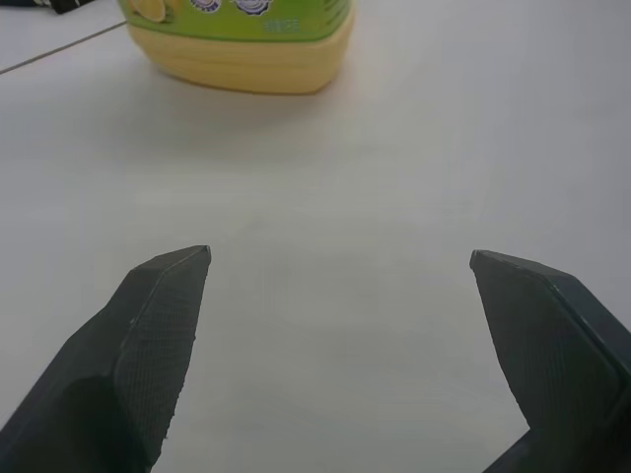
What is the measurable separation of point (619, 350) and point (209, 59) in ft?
0.761

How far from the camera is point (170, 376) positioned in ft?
0.237

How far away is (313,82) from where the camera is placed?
223 mm

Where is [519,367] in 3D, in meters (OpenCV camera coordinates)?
(0.040, 0.026, 0.076)

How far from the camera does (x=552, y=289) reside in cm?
7.0

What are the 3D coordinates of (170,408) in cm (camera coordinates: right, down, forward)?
(-2.7, 3.2, 7.2)

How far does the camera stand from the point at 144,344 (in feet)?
0.207

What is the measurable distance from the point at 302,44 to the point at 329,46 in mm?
15

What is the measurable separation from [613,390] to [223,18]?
22.1 centimetres

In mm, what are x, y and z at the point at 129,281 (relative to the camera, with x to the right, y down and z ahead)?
(-34, 8, 72)

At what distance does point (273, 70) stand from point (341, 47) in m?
0.040

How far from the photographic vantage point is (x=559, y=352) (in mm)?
66

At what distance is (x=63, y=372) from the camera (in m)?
0.056

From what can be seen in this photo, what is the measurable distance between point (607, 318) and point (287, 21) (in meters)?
0.189

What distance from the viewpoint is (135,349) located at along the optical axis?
61mm

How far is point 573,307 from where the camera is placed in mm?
65

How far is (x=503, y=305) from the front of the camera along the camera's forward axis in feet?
0.280
